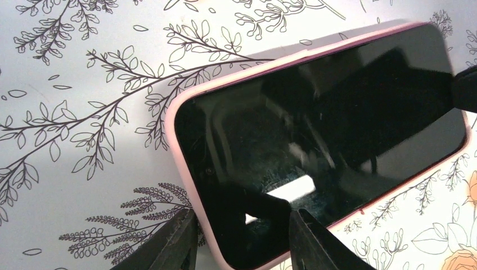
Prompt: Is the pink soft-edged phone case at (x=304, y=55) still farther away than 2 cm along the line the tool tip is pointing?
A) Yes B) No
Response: A

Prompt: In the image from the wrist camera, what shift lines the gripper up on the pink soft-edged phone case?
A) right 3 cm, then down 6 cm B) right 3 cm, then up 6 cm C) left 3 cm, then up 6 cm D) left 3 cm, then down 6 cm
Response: B

